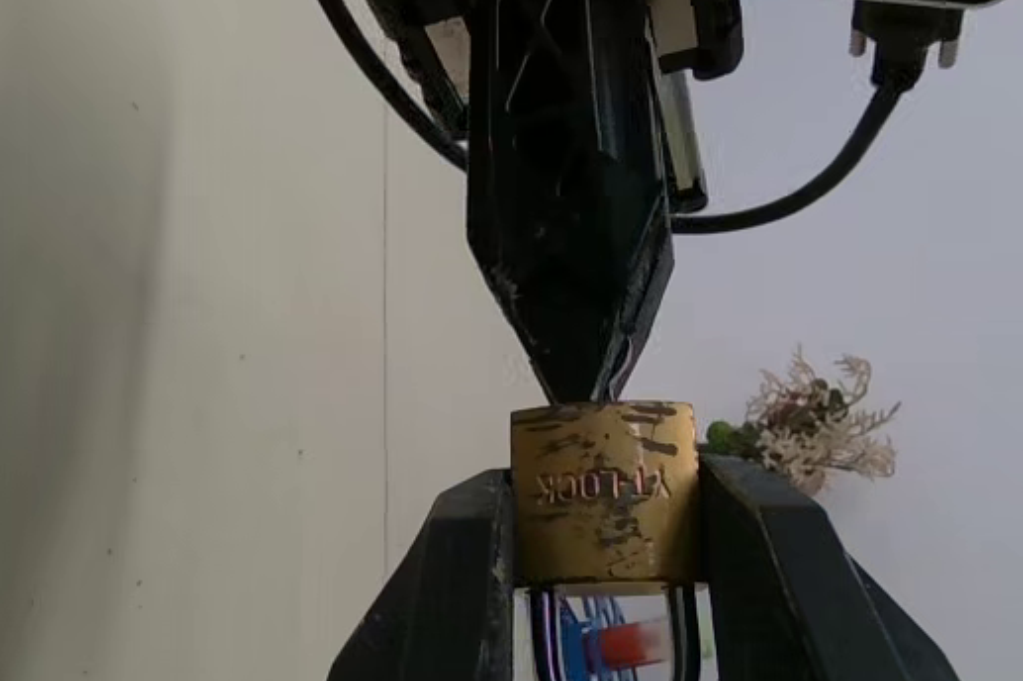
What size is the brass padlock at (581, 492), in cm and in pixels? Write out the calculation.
Physical size ≈ 2.2 cm
Edge pixels: (515, 492), (697, 492)
Apparent size = 697 − 515 = 182 px
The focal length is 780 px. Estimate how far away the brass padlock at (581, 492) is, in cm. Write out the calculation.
Depth = focal length × physical size ÷ apparent size = 780 × 2.2 ÷ 182 = 9.4 cm
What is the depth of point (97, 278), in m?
0.24
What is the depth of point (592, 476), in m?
0.09
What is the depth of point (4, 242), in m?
0.21
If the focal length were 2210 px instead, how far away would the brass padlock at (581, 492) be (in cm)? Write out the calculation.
Depth = focal length × physical size ÷ apparent size = 2210 × 2.2 ÷ 182 = 26.7 cm
